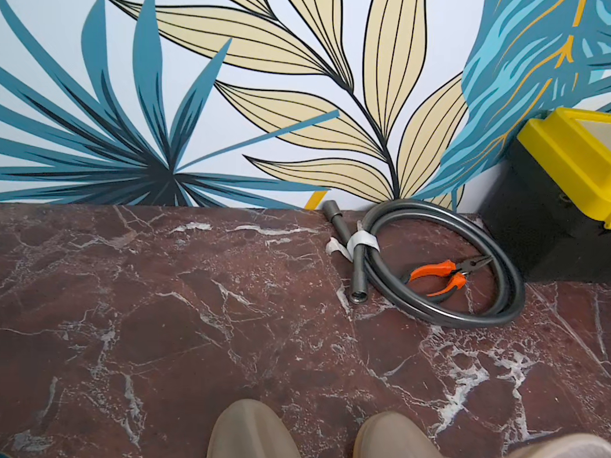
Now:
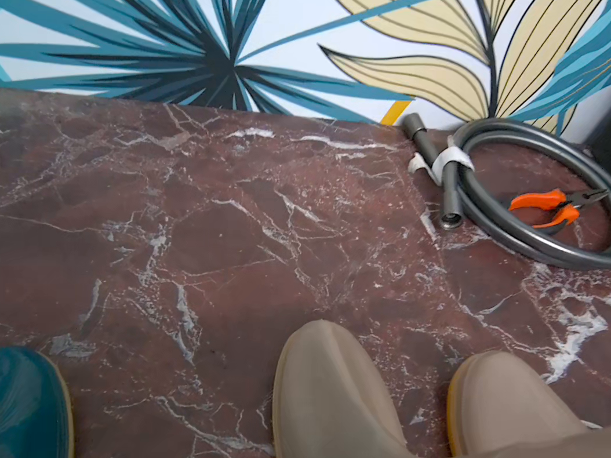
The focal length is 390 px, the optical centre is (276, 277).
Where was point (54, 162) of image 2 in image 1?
[14, 270]
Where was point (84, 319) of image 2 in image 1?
[43, 415]
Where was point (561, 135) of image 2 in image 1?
[456, 209]
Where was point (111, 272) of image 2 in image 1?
[66, 369]
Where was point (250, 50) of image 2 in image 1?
[186, 162]
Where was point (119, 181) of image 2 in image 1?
[73, 283]
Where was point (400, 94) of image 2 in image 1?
[318, 186]
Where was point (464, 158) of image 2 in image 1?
[370, 240]
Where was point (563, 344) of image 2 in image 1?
[452, 396]
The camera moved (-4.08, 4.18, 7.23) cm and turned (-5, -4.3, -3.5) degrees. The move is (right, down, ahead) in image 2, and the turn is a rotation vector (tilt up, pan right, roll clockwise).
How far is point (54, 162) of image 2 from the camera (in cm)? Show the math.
In image 1: (14, 270)
Lens distortion: small, but non-square pixels can throw off triangulation
Depth ≈ 37.9 cm
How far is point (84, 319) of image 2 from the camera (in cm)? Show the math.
In image 1: (43, 415)
Lens distortion: small, but non-square pixels can throw off triangulation
Depth ≈ 29.7 cm
